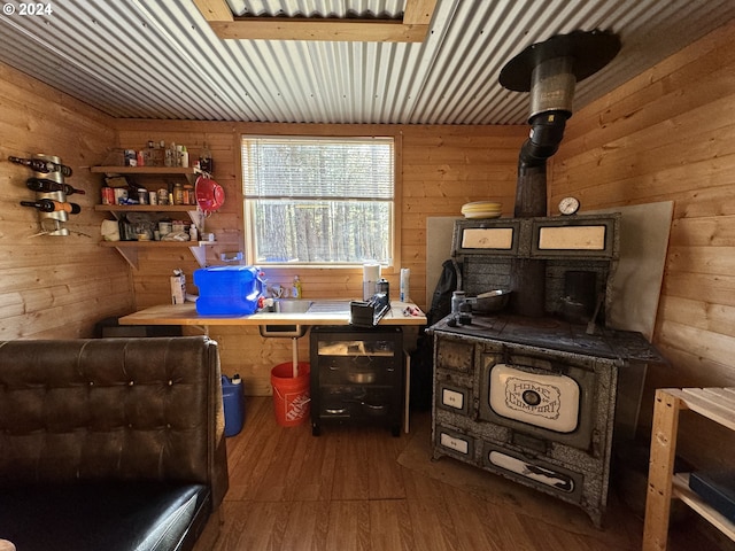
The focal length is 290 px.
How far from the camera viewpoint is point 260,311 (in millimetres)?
2199

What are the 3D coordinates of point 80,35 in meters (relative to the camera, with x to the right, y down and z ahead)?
(-1.39, -1.17, 1.40)

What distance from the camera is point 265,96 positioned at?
2.01m

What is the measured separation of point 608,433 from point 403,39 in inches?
81.9

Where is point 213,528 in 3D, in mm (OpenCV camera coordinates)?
(-670, 1098, 1249)

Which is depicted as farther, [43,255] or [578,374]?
[43,255]

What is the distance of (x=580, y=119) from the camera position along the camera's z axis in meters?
2.15

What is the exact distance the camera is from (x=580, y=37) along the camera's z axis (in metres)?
1.40

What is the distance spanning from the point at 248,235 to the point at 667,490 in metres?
2.91

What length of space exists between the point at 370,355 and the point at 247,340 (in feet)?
4.07

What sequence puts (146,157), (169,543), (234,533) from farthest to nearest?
(146,157)
(234,533)
(169,543)

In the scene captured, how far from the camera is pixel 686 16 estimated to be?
1282mm

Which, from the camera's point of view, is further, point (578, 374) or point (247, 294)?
point (247, 294)

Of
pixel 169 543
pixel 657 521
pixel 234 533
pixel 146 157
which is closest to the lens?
pixel 169 543

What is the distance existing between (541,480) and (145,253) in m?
3.24

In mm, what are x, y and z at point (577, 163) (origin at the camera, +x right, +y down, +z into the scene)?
(1594, -852, 2191)

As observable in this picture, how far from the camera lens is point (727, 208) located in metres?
1.32

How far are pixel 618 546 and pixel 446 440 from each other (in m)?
0.84

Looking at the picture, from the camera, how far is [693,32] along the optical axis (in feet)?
4.54

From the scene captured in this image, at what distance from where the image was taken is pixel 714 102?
1362 mm

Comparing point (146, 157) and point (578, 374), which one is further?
point (146, 157)

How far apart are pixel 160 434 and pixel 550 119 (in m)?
2.42

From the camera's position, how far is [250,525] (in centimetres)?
146
